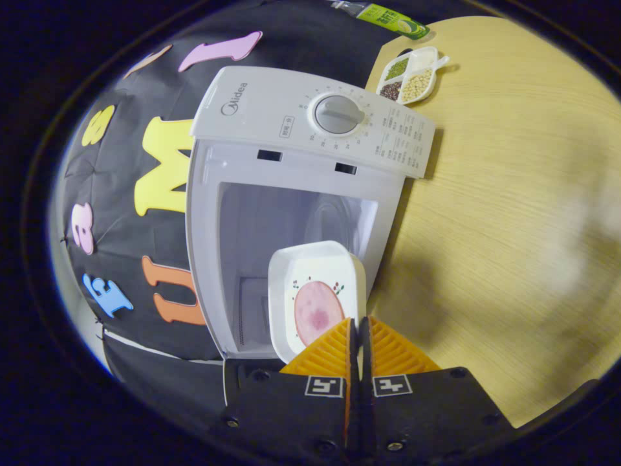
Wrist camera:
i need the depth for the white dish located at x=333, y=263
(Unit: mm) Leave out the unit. 187
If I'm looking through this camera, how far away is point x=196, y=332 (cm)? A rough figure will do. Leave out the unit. 63
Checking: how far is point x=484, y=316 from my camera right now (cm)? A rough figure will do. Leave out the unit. 12
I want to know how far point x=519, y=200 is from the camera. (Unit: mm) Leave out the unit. 100
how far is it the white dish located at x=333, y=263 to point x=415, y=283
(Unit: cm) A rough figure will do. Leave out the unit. 12
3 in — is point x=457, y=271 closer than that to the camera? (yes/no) no
